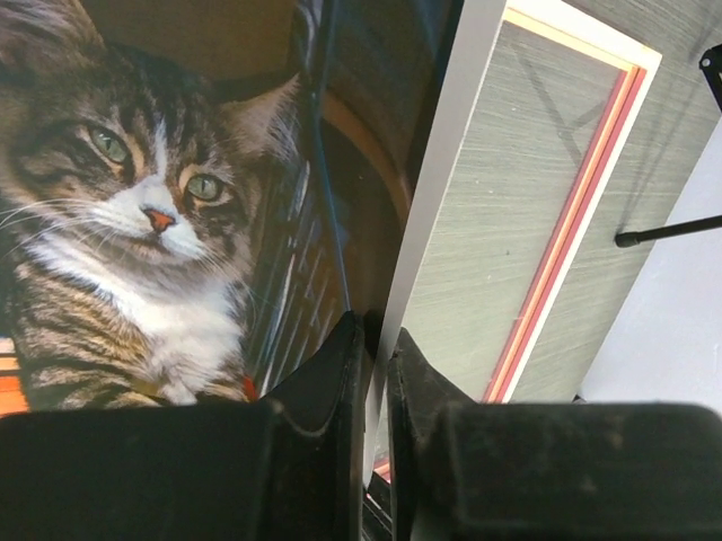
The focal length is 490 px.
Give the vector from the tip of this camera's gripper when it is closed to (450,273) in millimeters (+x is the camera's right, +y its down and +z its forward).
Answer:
(70, -16, 253)

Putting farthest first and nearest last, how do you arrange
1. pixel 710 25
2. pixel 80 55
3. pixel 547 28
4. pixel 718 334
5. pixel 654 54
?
pixel 718 334, pixel 710 25, pixel 654 54, pixel 547 28, pixel 80 55

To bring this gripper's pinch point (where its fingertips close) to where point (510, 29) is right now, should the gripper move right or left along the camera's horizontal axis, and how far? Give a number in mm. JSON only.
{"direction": "right", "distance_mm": 92}

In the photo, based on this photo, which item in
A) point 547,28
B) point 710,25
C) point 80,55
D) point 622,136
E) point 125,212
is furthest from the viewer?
point 710,25

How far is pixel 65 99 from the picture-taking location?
19.3 centimetres

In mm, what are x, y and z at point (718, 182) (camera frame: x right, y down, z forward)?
(475, -118, 616)

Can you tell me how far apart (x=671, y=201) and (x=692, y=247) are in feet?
0.272

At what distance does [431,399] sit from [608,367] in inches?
31.57

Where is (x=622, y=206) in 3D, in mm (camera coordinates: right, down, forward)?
(301, -73, 542)

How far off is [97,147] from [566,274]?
1.576 feet

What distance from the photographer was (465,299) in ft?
1.421

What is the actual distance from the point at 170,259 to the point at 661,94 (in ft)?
1.605

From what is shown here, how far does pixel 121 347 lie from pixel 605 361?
2.439 feet

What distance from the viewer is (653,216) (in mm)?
618

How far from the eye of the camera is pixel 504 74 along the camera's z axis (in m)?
0.328

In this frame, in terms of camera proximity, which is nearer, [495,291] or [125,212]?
[125,212]

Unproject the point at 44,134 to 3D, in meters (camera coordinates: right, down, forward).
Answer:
(-0.122, -0.052, 0.193)

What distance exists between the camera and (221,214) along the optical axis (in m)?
0.239

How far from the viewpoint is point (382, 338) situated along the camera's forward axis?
12.3 centimetres

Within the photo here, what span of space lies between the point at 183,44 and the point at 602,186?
1.279 ft

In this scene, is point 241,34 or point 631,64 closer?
point 241,34

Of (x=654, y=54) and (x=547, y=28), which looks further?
(x=654, y=54)

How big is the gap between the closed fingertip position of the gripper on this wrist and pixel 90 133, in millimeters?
147

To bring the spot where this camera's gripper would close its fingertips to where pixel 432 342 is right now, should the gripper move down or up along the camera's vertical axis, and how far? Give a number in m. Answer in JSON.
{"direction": "down", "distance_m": 0.045}

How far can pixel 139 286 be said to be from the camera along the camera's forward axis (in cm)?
24.4

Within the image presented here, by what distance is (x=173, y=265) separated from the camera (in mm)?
246

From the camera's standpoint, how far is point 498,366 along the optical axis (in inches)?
21.24
